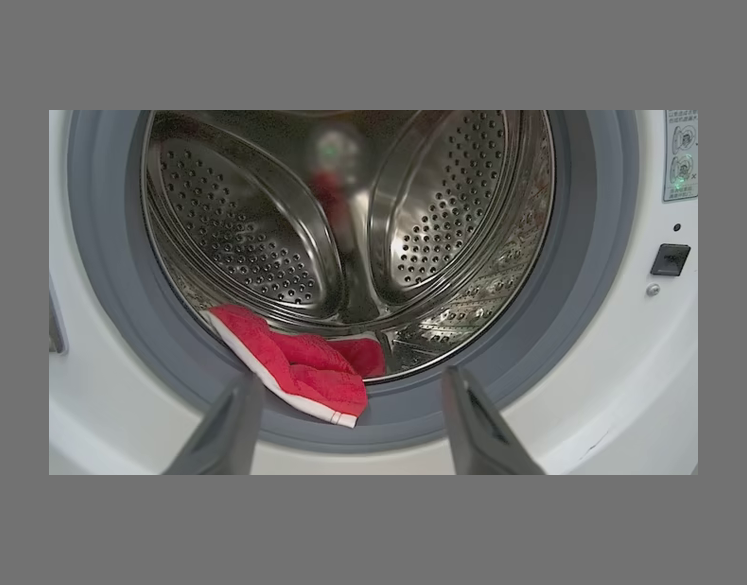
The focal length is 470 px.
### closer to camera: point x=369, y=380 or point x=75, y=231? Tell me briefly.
Looking at point x=369, y=380 and point x=75, y=231, the camera sits closer to point x=75, y=231.

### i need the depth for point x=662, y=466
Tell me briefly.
Seen from the camera, point x=662, y=466 lies at a depth of 372 mm.

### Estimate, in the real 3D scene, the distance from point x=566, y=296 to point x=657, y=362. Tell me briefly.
The estimated distance from point x=657, y=362 to point x=566, y=296 is 93 mm.

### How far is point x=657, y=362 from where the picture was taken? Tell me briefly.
From the viewpoint of this photo, point x=657, y=362 is 334 mm away.

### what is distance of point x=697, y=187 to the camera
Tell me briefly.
Point x=697, y=187 sits 285 mm from the camera.

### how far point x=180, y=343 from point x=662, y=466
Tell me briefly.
Point x=662, y=466 lies at a distance from point x=180, y=343 of about 382 mm.

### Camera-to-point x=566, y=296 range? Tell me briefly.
Point x=566, y=296 lies at roughly 311 mm from the camera.

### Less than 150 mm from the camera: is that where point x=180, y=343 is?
no

